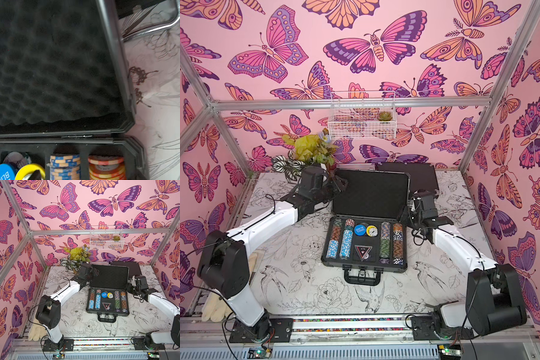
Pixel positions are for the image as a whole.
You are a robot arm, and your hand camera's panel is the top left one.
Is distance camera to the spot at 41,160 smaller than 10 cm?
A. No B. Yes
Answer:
A. No
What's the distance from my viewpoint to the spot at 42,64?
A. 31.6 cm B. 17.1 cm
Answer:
B. 17.1 cm
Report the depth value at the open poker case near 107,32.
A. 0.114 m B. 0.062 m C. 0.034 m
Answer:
A. 0.114 m
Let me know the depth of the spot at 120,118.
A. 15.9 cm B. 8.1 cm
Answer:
A. 15.9 cm
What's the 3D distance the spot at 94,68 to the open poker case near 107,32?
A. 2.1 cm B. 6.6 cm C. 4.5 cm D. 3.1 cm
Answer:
C. 4.5 cm
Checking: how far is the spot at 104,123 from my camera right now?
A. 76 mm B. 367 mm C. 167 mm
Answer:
C. 167 mm
